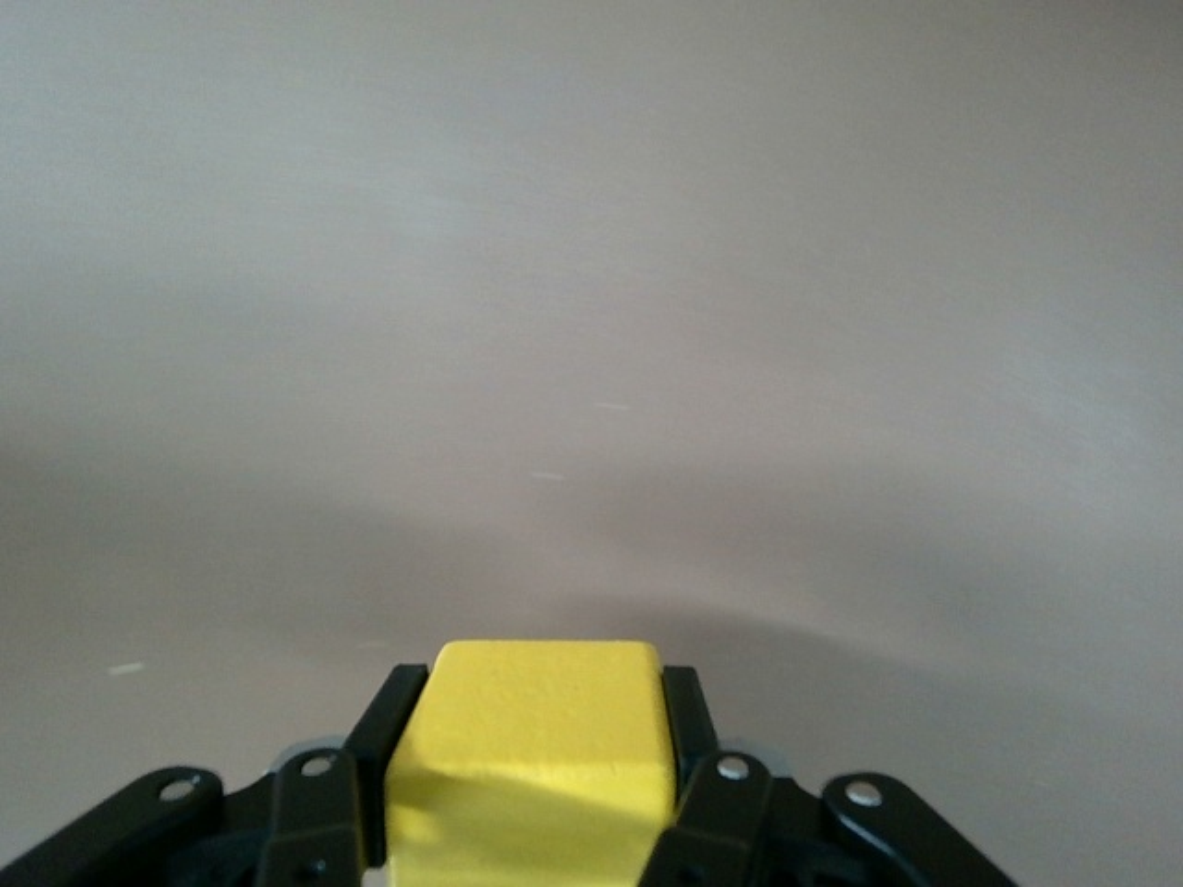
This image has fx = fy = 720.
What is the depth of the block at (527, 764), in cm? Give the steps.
True size ≈ 4.7 cm
Endpoints: (390, 764), (673, 764)
Size in the image = 673 - 390 = 283 px
Distance = focal length · true size / size in the image = 720 · 4.7 / 283 = 12.0 cm
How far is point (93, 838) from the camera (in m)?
0.097
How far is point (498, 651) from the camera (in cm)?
15.2
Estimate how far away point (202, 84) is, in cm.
25.5
